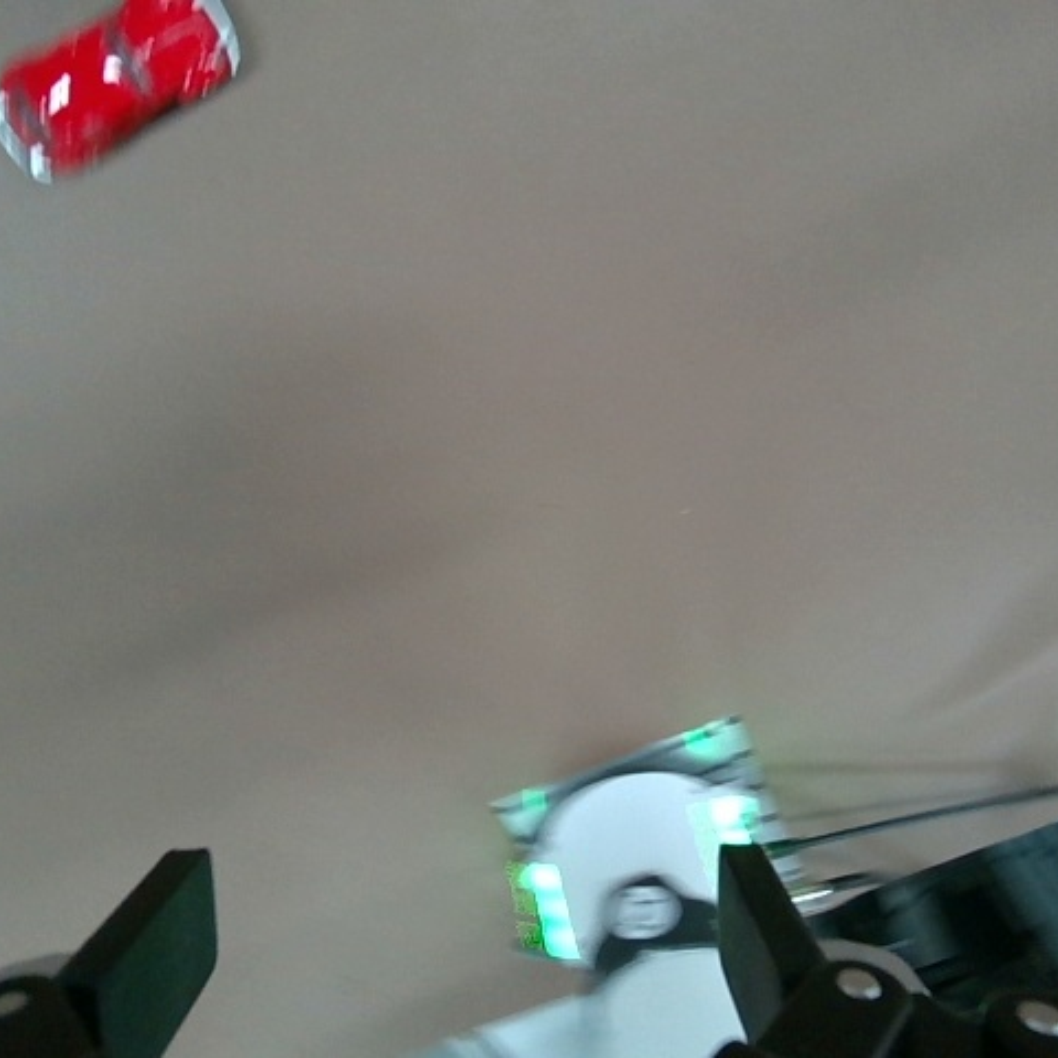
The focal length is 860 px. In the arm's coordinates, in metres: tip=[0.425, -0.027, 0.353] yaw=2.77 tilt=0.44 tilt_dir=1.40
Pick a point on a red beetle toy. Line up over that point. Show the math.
Red beetle toy: at (80, 98)
Spot straight below the gripper: (440, 333)
Gap right in the image ≈ -0.162 m
Gap up in the image ≈ 0.123 m
Image right, in the arm's axes = (cos(yaw), sin(yaw)) = (cos(2.77), sin(2.77)) = (-0.932, 0.363)
Image up, in the arm's axes = (-sin(yaw), cos(yaw)) = (-0.363, -0.932)
Move = gap right * image right + gap up * image up = -0.162 * (-0.932, 0.363) + 0.123 * (-0.363, -0.932) = (0.106, -0.173) m
Goal = tip + move = (0.425, -0.027) + (0.106, -0.173) = (0.531, -0.200) m
Distance to move = sqrt(0.106^2 + (-0.173)^2) = 0.203 m
Lined up before the move (within 0.02 m)? 0.203 >= 0.02, so no
